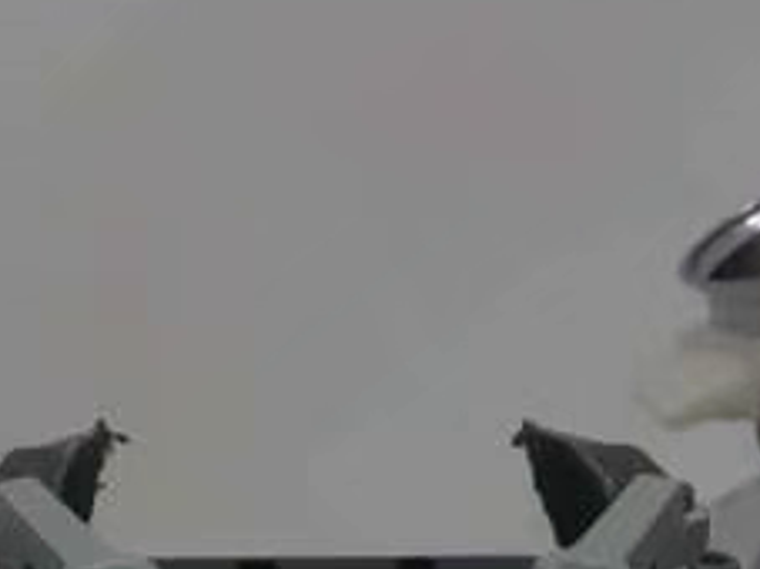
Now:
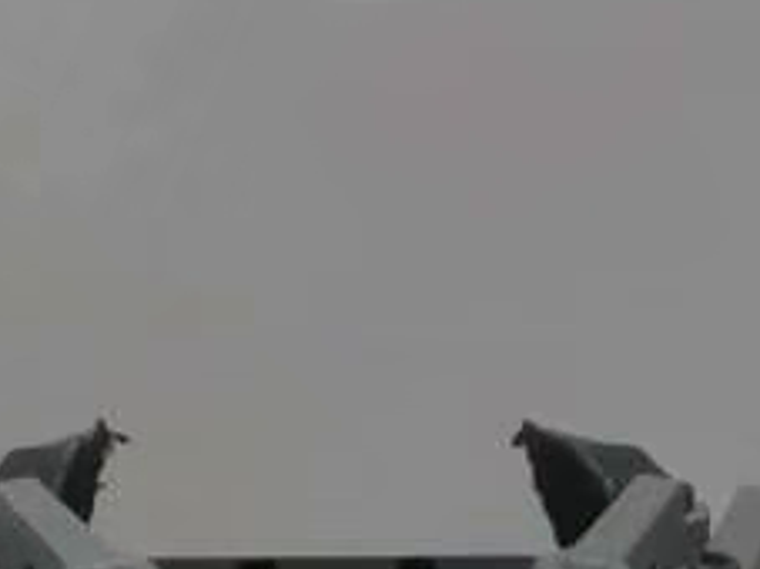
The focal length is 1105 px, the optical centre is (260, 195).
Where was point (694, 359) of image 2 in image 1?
[606, 279]
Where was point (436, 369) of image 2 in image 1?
[361, 279]
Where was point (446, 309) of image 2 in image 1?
[374, 221]
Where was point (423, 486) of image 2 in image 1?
[343, 390]
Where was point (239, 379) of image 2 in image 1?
[170, 281]
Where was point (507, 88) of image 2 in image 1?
[443, 10]
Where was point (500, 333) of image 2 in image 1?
[424, 246]
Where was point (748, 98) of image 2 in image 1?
[672, 31]
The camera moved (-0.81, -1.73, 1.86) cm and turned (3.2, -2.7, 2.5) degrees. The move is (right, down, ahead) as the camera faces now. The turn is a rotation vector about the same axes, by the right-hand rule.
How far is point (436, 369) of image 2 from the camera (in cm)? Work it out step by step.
In image 1: (361, 279)
Lens distortion: small
With the camera's turn undone = (361, 279) rotated by (-3.2, 2.7, -2.5) degrees = (419, 336)
Shift in y = 336 − 369 = -33 px
Pixels from centre = 336 − 195 = 141 px
Depth = (focal length × move down − pixels from centre × move ahead) ÷ shift = (1105 × (-1.73) − 141 × 1.86) ÷ (-33) = (-1911.65 − 262.26) ÷ (-33) = -2173.91 ÷ (-33) = 65.9 cm
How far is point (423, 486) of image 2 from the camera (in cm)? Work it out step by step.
In image 1: (343, 390)
Lens distortion: small
With the camera's turn undone = (343, 390) rotated by (-3.2, 2.7, -2.5) degrees = (407, 450)
Shift in y = 450 − 486 = -36 px
Pixels from centre = 450 − 195 = 255 px
Depth = (focal length × move down − pixels from centre × move ahead) ÷ shift = (1105 × (-1.73) − 255 × 1.86) ÷ (-36) = (-1911.65 − 474.3) ÷ (-36) = -2385.95 ÷ (-36) = 66.3 cm
